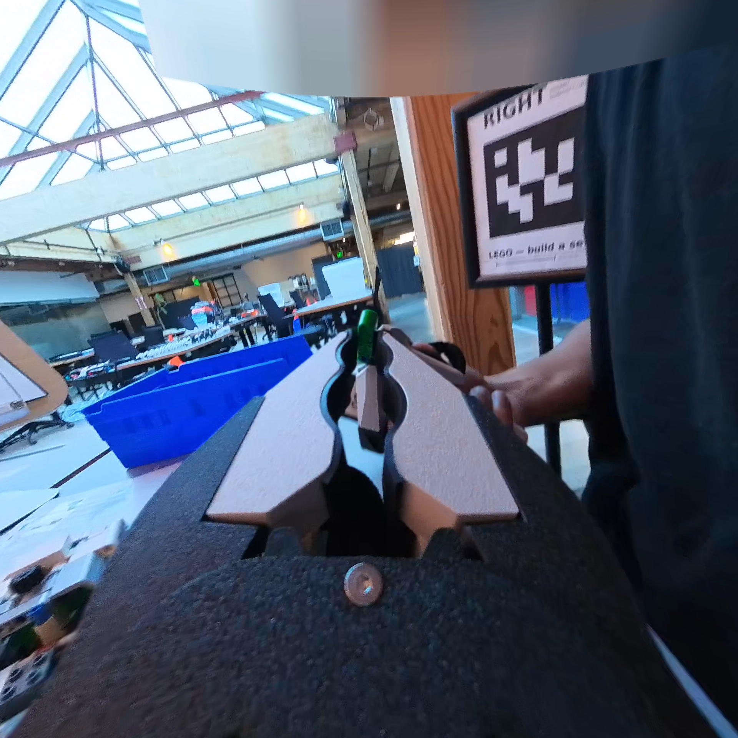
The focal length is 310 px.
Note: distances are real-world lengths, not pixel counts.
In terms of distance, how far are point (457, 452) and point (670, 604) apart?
0.240m

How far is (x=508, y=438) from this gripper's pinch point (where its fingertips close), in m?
0.086

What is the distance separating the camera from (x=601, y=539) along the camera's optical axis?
2.36 inches

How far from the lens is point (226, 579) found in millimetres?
50

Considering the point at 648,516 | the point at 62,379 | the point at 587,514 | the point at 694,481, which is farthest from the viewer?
the point at 62,379

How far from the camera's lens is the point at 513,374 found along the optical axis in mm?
344

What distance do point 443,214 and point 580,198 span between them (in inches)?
12.63

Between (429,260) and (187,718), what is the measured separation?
0.823 meters

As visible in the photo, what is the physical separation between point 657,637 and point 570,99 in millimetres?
585

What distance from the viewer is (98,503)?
0.363 metres

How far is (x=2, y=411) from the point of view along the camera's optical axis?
0.358 meters

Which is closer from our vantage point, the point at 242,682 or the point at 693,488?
the point at 242,682

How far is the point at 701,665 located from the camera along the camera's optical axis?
0.171 m

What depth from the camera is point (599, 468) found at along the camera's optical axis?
30.6 cm

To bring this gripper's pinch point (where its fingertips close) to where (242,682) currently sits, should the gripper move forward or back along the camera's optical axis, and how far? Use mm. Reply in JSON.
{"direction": "back", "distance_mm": 112}

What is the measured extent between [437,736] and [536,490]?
0.152ft

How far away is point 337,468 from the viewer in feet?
0.241

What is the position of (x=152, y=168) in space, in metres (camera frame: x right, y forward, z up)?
(-3.263, 4.656, 3.008)

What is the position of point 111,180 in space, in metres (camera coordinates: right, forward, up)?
(-3.841, 4.615, 2.810)

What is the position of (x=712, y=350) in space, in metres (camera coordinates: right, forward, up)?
(0.184, 0.166, 0.010)

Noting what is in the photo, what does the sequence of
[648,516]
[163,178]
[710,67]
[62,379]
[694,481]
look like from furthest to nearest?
[163,178], [62,379], [648,516], [694,481], [710,67]

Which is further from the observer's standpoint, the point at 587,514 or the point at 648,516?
the point at 648,516

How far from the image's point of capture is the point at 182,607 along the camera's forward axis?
4.7cm

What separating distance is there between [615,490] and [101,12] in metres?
7.402

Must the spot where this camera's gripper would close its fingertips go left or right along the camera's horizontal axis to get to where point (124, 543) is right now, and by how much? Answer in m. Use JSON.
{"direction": "left", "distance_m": 0.047}

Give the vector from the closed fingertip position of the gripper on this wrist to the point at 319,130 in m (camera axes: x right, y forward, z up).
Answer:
(-0.757, 4.595, 3.649)

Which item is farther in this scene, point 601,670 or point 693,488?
point 693,488
